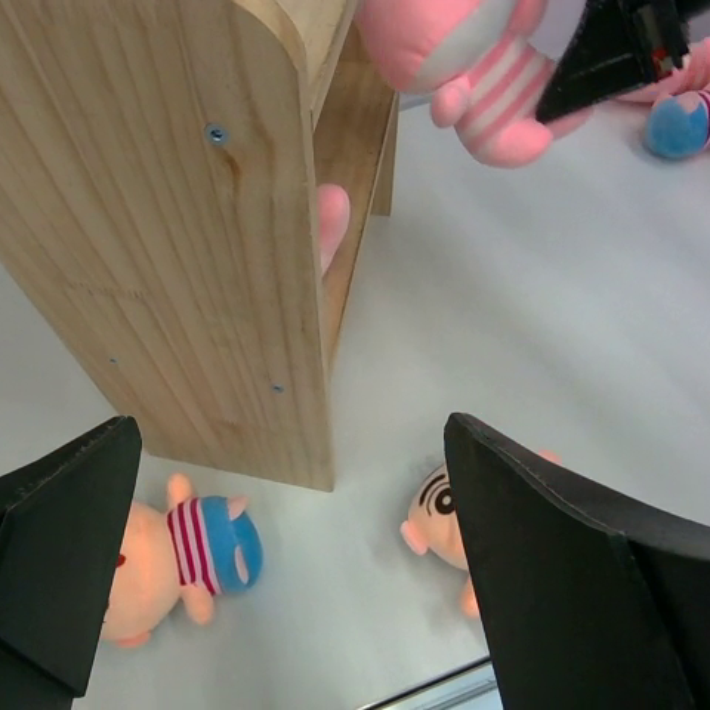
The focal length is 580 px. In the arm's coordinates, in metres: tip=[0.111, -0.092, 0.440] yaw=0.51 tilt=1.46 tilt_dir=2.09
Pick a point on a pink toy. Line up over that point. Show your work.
Pink toy: at (463, 51)
Going straight down, the gripper lands at: (340, 647)
Offset right in the image ≈ 0.111 m
Offset up in the image ≈ 0.336 m
Image right, in the arm's axes = (cos(yaw), sin(yaw)) = (cos(0.51), sin(0.51)) = (0.873, 0.488)
Image up, in the arm's axes = (-sin(yaw), cos(yaw)) = (-0.488, 0.873)
Move = offset right · image right + offset up · image up = 0.111 · (0.873, 0.488) + 0.336 · (-0.488, 0.873) = (-0.067, 0.347) m
Target = tip + move = (0.111, -0.092) + (-0.067, 0.347) = (0.044, 0.255) m
Length of the move = √((-0.067)² + 0.347²) = 0.353 m
Lined up before the move (within 0.02 m)? 0.353 ≥ 0.02, so no
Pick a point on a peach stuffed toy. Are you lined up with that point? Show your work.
Peach stuffed toy: at (194, 553)
Going straight down, the gripper lands at: (340, 647)
Offset right in the image ≈ -0.120 m
Offset up in the image ≈ 0.065 m
Image right, in the arm's axes = (cos(yaw), sin(yaw)) = (cos(0.51), sin(0.51)) = (0.873, 0.488)
Image up, in the arm's axes = (-sin(yaw), cos(yaw)) = (-0.488, 0.873)
Move = offset right · image right + offset up · image up = -0.120 · (0.873, 0.488) + 0.065 · (-0.488, 0.873) = (-0.136, -0.002) m
Target = tip + move = (0.111, -0.092) + (-0.136, -0.002) = (-0.025, -0.094) m
Length of the move = √((-0.136)² + (-0.002)²) = 0.136 m
Lined up (within 0.02 m)? 0.136 ≥ 0.02, so no
